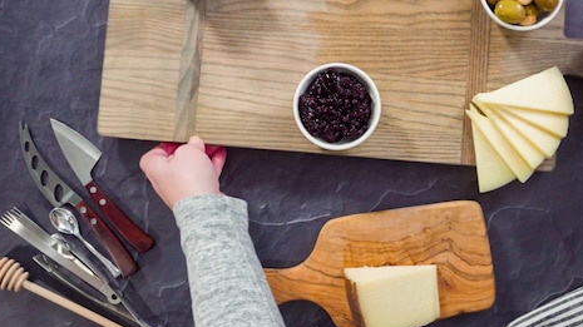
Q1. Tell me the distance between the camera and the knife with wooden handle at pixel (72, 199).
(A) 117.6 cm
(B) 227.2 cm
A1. A

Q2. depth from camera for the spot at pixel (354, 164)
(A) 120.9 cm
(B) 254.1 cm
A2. A

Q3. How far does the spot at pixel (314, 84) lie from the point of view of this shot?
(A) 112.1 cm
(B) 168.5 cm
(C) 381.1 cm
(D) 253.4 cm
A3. A

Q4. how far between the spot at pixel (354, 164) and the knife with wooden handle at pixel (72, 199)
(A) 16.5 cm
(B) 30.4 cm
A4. B

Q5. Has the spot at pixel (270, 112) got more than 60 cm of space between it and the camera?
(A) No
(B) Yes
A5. B

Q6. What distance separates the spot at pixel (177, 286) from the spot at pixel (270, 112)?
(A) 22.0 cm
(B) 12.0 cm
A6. A

